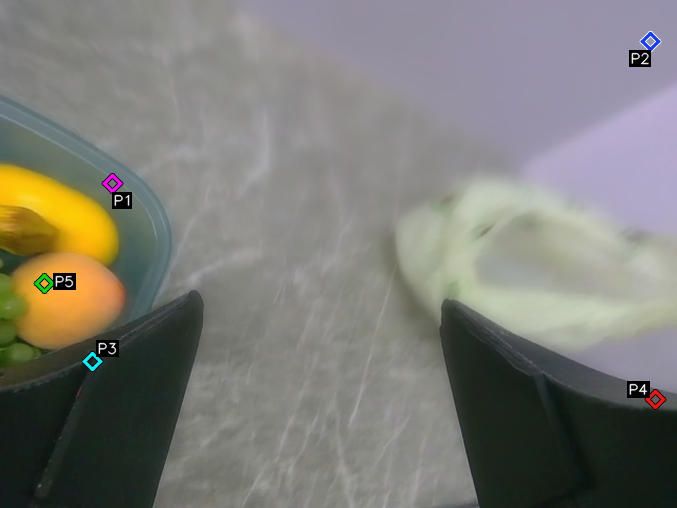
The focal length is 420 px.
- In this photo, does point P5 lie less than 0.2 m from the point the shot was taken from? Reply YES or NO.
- NO.
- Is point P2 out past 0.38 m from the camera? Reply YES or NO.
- YES.
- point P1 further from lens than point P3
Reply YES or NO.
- YES.
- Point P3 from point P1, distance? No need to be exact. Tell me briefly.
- Roughly 0.33 m in a straight line.
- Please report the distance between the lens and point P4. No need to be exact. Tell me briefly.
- I'd estimate 0.07 m.
